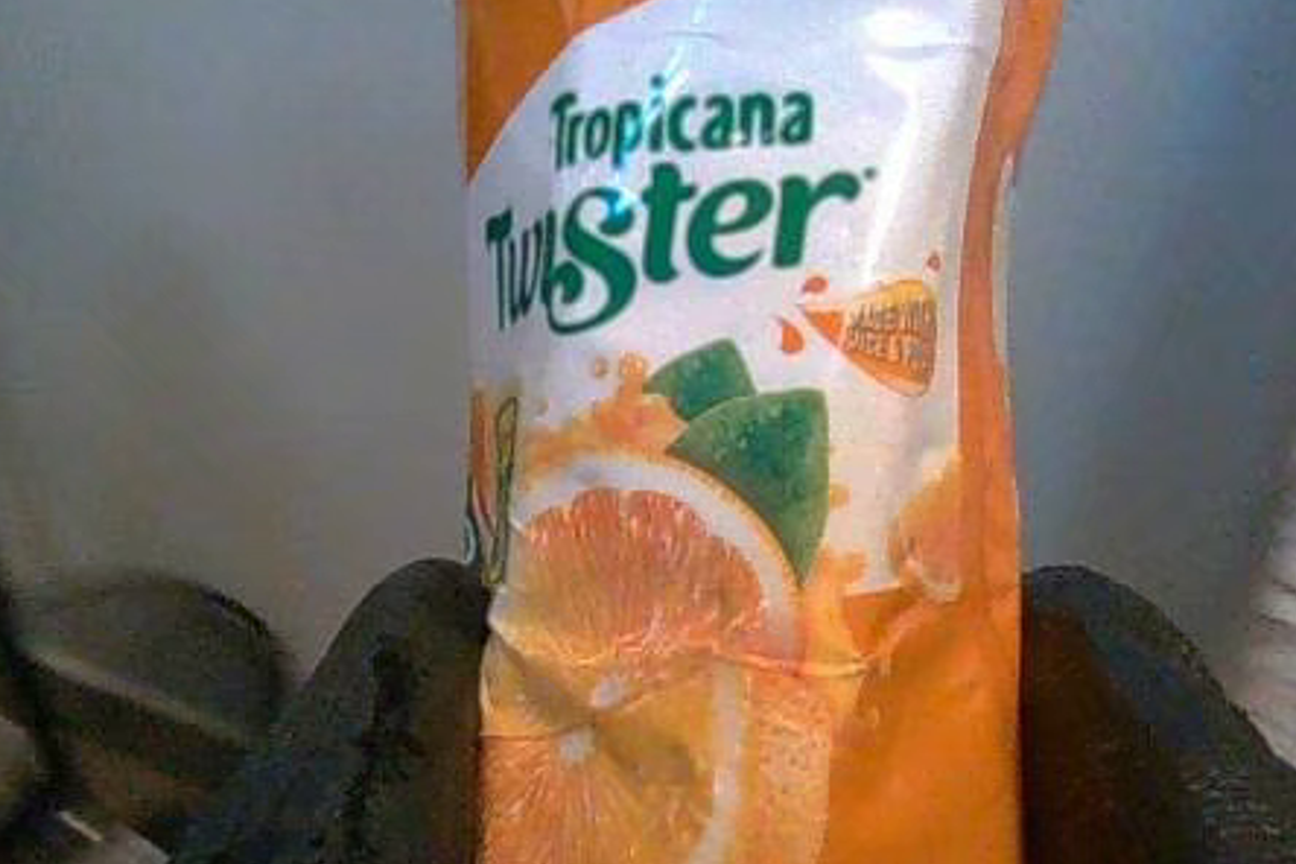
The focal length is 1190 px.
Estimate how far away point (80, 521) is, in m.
0.819
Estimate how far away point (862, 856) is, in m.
0.074
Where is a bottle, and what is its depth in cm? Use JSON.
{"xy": [754, 56], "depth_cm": 7.6}
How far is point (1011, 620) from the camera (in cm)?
8.3
